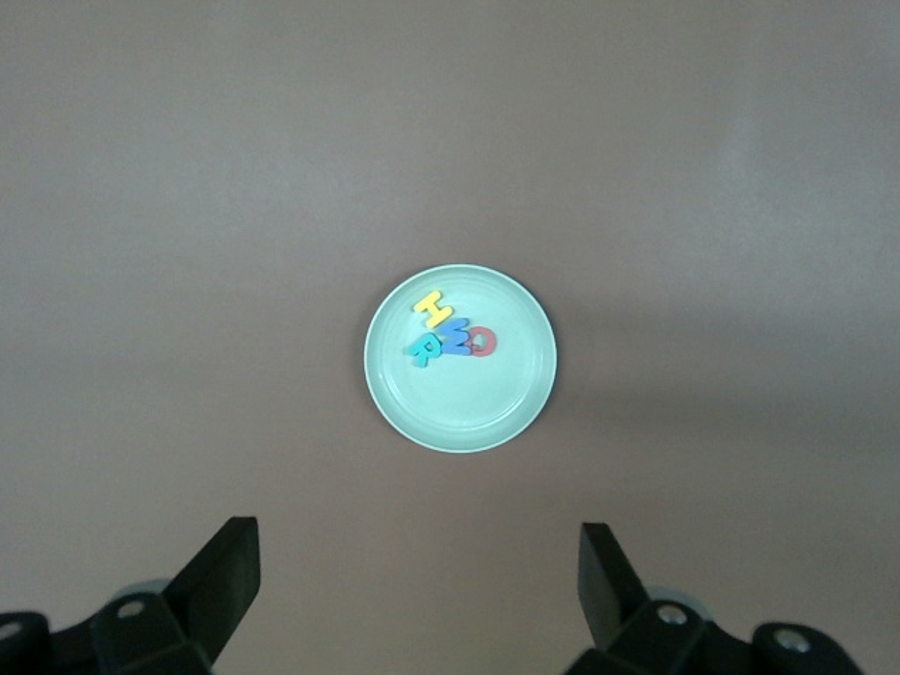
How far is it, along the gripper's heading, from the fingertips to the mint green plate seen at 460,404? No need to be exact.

approx. 43 centimeters

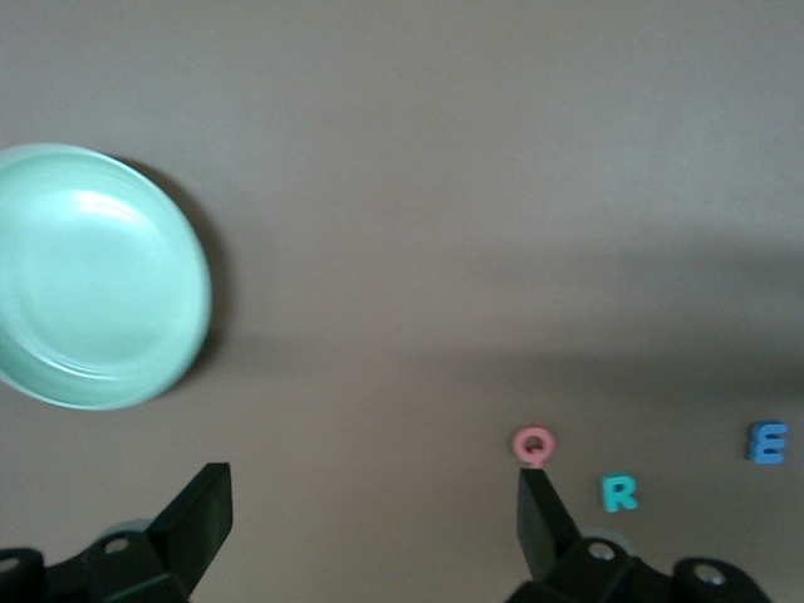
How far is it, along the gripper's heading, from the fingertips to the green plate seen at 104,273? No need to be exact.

approx. 22 centimeters

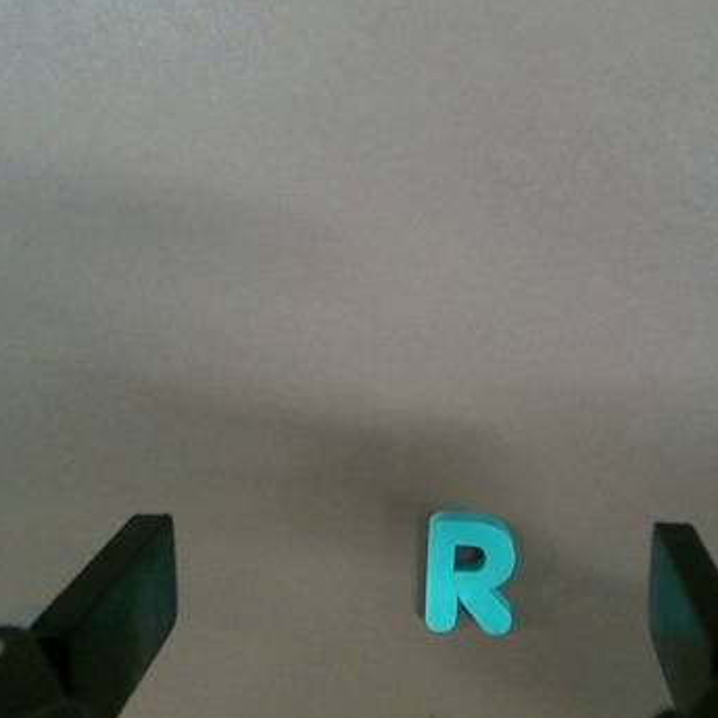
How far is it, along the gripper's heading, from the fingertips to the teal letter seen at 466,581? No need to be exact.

approx. 6 centimeters

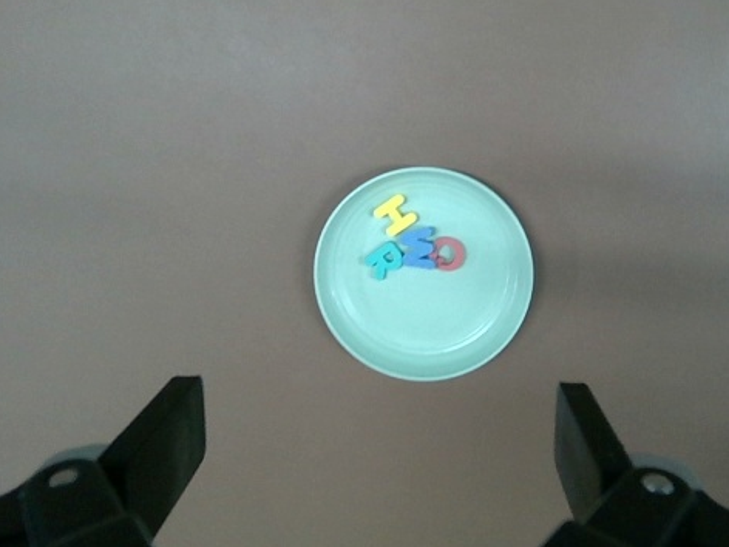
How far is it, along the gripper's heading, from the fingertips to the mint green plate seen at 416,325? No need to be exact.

approx. 40 centimeters

